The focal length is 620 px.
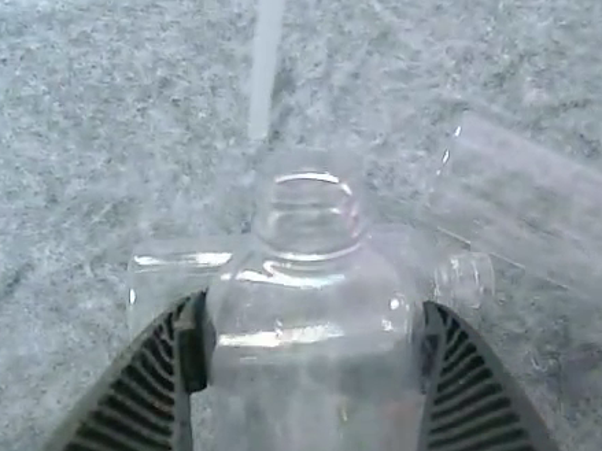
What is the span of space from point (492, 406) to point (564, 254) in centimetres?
13.9

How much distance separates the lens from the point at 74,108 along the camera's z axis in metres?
0.252

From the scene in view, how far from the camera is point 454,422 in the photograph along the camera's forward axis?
9.8cm

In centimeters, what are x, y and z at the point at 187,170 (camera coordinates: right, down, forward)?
(-4.3, -2.1, 23.8)

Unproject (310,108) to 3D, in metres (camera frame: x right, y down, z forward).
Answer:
(0.004, -0.047, 0.248)

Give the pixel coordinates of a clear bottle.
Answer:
(306,363)

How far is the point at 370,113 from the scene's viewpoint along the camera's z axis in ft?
0.810

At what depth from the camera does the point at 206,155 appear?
241 millimetres

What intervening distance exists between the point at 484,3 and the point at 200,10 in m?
0.125

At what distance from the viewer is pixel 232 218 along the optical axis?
22.9cm

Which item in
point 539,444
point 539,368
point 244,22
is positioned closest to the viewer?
point 539,444

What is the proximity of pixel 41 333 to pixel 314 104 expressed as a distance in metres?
0.130

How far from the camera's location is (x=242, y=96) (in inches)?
9.91

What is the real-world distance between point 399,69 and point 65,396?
0.575ft

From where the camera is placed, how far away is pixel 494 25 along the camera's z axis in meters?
0.264

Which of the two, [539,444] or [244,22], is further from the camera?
[244,22]

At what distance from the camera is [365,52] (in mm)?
260

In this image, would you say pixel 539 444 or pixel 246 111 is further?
pixel 246 111
